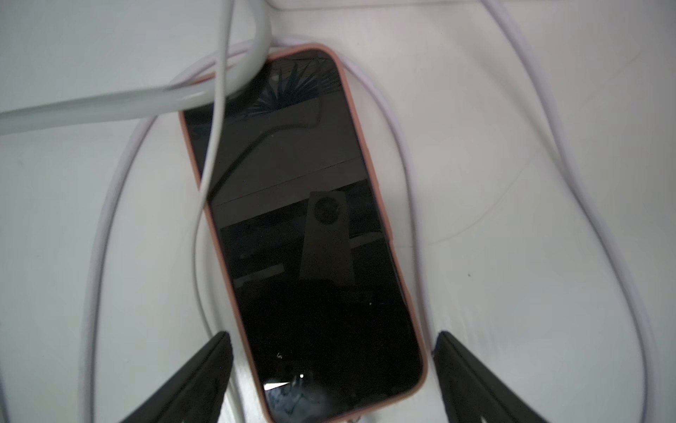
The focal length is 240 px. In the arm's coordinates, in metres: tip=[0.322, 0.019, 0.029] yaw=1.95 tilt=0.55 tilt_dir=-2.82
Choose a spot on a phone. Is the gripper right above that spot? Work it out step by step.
Phone: at (322, 304)
Going straight down, the gripper lands at: (333, 337)
Error right in the image ≈ -0.006 m
Error up in the image ≈ 0.013 m
Image right, in the arm's axes = (cos(yaw), sin(yaw)) = (cos(1.95), sin(1.95)) = (-0.370, 0.929)
Image up, in the arm's axes = (-sin(yaw), cos(yaw)) = (-0.929, -0.370)
Move = error right × image right + error up × image up = -0.006 × (-0.370, 0.929) + 0.013 × (-0.929, -0.370) = (-0.010, -0.010) m
Target = tip + move = (0.322, 0.019) + (-0.010, -0.010) = (0.312, 0.009) m
Length of the move = √((-0.010)² + (-0.010)²) = 0.014 m
Lined up (within 0.02 m)? 0.014 < 0.02, so yes
